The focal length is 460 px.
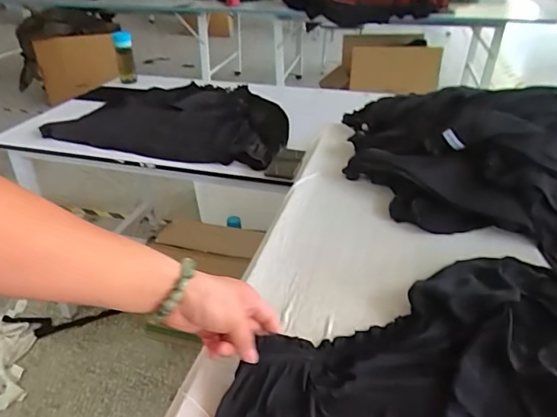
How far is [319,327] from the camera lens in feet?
1.97

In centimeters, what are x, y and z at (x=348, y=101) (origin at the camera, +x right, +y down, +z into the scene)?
(27.3, -41.6, 179.5)

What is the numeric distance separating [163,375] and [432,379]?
129.2 centimetres

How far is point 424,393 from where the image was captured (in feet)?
1.68

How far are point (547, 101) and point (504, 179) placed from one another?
17.6 centimetres

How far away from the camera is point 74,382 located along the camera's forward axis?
160.8cm

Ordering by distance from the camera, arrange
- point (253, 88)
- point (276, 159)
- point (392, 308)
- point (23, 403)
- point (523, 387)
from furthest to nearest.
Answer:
point (253, 88), point (23, 403), point (276, 159), point (392, 308), point (523, 387)

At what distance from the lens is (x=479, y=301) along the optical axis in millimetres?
599

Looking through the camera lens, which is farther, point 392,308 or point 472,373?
point 392,308

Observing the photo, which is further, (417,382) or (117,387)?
(117,387)

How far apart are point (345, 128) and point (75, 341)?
133.0 cm

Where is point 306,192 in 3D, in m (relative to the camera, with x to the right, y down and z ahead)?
(0.057, -0.033, 0.926)

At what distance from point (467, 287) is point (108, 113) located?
1.49 metres

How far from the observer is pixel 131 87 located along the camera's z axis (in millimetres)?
2020

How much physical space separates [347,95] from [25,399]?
1571mm

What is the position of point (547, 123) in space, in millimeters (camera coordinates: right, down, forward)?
(480, -152, 824)

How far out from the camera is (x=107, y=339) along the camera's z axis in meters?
1.76

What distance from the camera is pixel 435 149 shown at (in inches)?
34.21

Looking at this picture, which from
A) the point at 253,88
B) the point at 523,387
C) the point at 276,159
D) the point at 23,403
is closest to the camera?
the point at 523,387

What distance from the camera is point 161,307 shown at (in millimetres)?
463

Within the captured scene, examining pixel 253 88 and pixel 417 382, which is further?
pixel 253 88

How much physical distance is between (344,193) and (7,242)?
652 millimetres

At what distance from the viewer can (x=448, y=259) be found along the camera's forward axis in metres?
0.72
